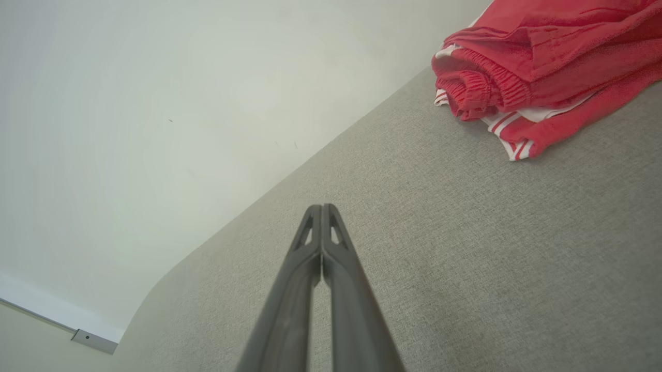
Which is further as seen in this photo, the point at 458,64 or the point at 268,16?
the point at 268,16

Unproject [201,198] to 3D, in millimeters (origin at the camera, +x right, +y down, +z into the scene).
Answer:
(-374, -24, 724)

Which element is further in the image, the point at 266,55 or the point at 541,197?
the point at 266,55

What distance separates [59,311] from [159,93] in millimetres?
1001

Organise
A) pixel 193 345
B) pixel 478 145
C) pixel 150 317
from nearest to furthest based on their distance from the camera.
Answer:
pixel 478 145, pixel 193 345, pixel 150 317

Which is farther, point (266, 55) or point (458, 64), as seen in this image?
point (266, 55)

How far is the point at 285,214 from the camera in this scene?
41.0cm

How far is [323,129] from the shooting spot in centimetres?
63.8

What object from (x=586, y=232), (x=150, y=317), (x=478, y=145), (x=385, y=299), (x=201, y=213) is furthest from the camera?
(x=201, y=213)

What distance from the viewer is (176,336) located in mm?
369

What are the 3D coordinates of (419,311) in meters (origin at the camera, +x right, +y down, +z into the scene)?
(0.064, 0.077, 0.186)

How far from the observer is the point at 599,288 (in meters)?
0.135

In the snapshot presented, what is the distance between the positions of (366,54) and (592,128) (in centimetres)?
47.3

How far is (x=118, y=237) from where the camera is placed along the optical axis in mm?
781

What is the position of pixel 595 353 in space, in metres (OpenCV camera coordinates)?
(0.135, 0.076, 0.123)

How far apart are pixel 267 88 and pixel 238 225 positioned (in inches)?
12.56

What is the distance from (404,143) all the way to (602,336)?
10.28 inches

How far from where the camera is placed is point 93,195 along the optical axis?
2.294 ft

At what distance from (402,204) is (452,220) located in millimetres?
56

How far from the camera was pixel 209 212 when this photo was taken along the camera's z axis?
750 millimetres

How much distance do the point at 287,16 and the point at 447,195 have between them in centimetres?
50.7

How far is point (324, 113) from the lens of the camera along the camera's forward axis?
0.616 m

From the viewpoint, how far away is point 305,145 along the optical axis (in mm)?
657
